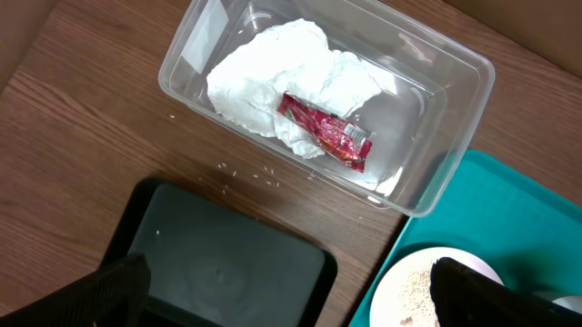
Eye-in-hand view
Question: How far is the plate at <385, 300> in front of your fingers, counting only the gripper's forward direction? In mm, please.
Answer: About 201 mm

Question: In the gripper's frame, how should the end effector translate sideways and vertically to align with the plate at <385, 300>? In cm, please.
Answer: Right by 12.3 cm / down by 26.2 cm

